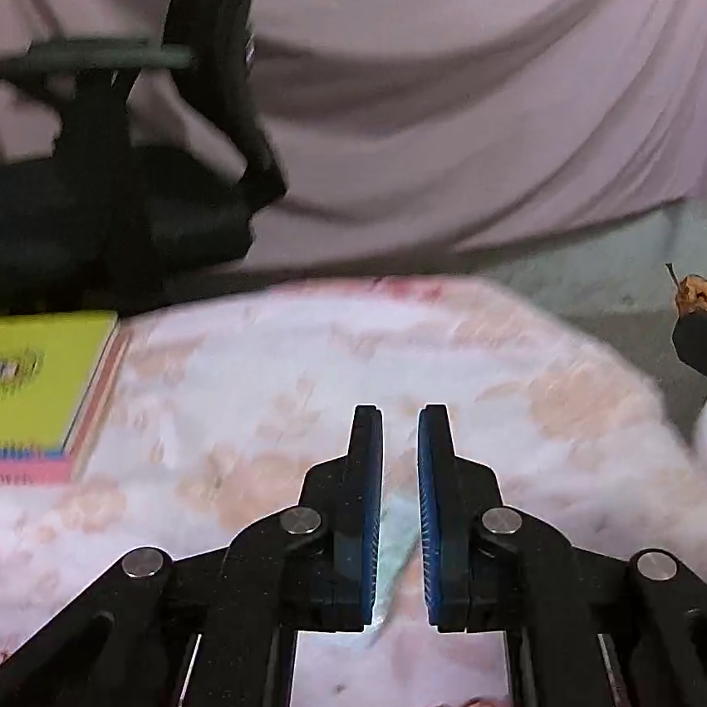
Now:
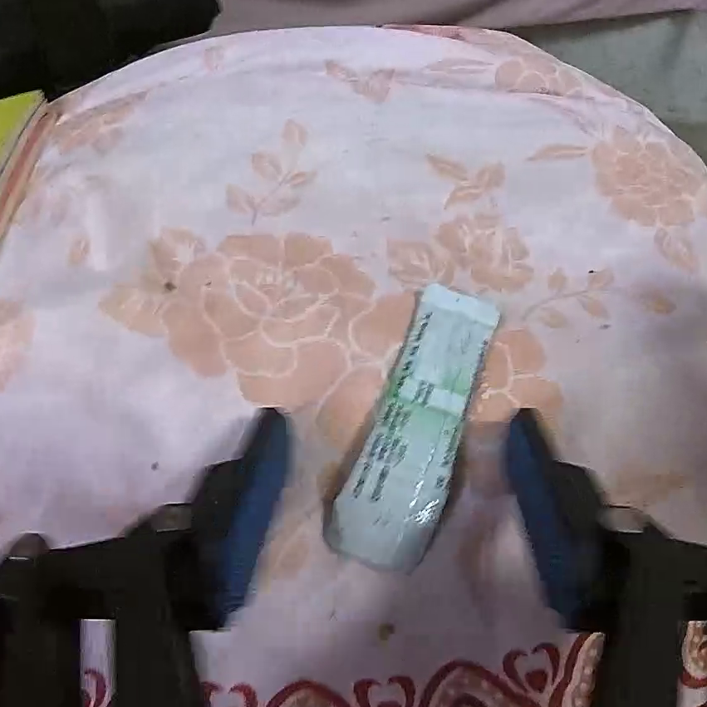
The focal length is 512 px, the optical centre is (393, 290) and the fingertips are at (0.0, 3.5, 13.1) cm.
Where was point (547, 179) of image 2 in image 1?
[490, 412]
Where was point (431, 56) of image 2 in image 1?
[409, 320]
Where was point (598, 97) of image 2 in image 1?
[540, 339]
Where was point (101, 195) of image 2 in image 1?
[171, 416]
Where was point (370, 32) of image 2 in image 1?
[366, 298]
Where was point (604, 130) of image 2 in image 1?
[539, 368]
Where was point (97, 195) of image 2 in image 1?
[168, 416]
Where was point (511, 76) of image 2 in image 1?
[468, 333]
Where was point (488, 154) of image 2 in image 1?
[445, 397]
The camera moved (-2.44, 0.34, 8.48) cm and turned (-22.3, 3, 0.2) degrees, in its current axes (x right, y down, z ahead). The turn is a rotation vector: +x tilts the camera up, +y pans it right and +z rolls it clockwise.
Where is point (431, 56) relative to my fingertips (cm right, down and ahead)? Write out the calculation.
Match in image 1: (409, 320)
Lens distortion: too large to triangulate
Estimated depth: about 21.9 cm
Right of the camera: about 1.8 cm
Down from the camera: about -10.8 cm
From the fingertips = (right, down, depth) - fingertips = (1.8, -10.8, 21.9) - (0.0, 3.5, 13.1) = (1.8, -14.3, 8.8) cm
If I closed now, would that point be between the fingertips? no
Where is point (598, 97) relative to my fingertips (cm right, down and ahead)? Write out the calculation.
Match in image 1: (540, 339)
Lens distortion: too large to triangulate
Estimated depth: about 23.4 cm
Right of the camera: about 10.5 cm
Down from the camera: about -9.9 cm
From the fingertips = (right, down, depth) - fingertips = (10.5, -9.9, 23.4) - (0.0, 3.5, 13.1) = (10.5, -13.4, 10.3) cm
If I closed now, would that point be between the fingertips? no
